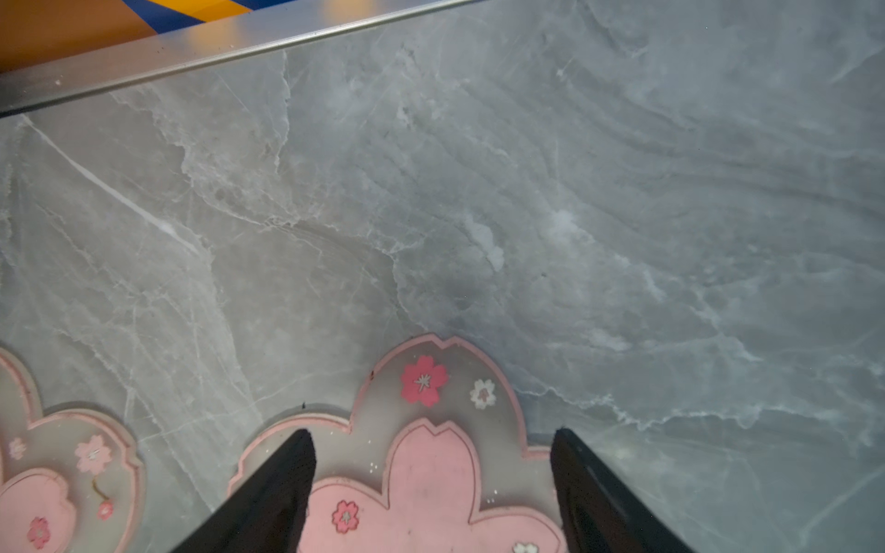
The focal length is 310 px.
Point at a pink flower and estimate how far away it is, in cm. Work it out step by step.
Location: (422, 377)
Edge pixels: (403, 372), (439, 387)
Apparent size = sqrt((439 - 403)^2 + (387 - 372)^2) = 39 px
Real size ≈ 1.5 cm
Distance from the camera = focal length * real size / apparent size = 310 * 1.5 / 39 = 11.9 cm
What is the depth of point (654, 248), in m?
0.118
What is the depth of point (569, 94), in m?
0.127
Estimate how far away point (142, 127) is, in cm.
14.5
